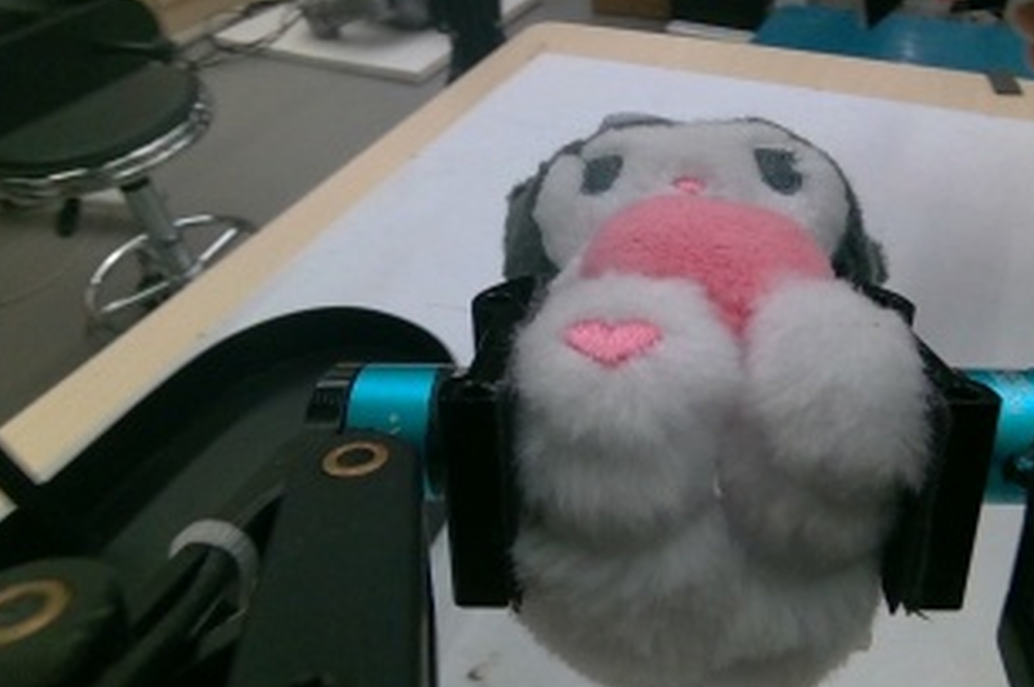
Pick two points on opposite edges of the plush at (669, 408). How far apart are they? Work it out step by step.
Physical size ≈ 4.0 cm
Opposite edges: (516, 412), (931, 403)
Size in the image = sqrt((931 - 516)^2 + (412 - 403)^2) = 415 px
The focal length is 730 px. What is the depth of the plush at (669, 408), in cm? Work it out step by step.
Distance = focal length * physical size / size in the image = 730 * 4.0 / 415 = 7.0 cm
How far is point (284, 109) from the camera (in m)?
2.046
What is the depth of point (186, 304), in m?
0.459
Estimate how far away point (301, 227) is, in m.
0.512
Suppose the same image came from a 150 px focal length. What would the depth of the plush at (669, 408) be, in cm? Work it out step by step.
Distance = focal length * physical size / size in the image = 150 * 4.0 / 415 = 1.4 cm
